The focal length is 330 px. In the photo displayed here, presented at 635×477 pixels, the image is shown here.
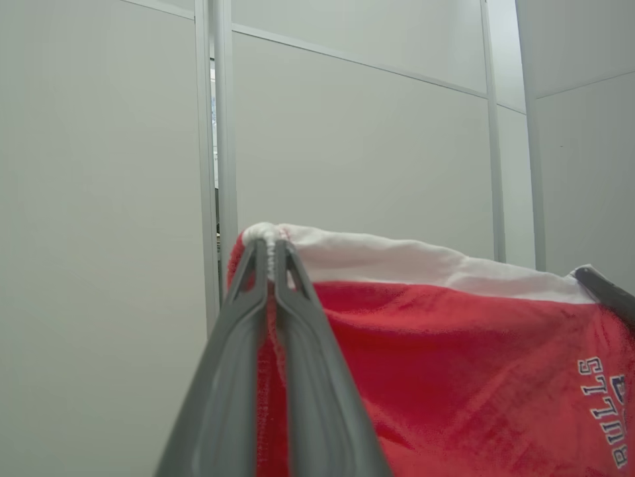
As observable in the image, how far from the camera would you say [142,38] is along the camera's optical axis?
0.609m

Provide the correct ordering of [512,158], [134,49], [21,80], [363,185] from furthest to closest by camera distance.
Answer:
[512,158], [363,185], [134,49], [21,80]

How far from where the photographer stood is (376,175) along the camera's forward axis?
36.19 inches

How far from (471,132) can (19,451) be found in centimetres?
139.9

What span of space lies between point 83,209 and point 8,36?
1.075ft

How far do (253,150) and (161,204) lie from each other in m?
0.239

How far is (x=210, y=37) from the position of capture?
0.699m

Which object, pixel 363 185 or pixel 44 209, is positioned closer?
pixel 44 209

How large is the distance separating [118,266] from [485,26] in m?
1.336

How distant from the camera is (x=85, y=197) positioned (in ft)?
1.750

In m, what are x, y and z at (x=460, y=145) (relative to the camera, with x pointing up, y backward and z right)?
(0.312, -1.128, 0.474)

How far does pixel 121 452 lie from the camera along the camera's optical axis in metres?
0.538

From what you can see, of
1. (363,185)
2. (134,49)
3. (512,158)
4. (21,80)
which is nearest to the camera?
(21,80)

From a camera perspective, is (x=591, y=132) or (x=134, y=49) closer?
(x=134, y=49)

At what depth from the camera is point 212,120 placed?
68.3 cm

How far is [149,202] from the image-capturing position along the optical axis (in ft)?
1.967

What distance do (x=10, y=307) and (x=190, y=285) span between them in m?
0.295

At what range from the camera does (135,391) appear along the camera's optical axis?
56.0 centimetres

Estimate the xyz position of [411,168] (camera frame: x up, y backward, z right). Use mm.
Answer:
(209, -997, 279)

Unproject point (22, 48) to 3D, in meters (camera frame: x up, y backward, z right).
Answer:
(0.336, -0.484, -0.517)

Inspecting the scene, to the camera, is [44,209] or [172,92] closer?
[44,209]

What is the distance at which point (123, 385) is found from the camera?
0.548 m

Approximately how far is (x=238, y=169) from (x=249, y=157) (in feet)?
0.133
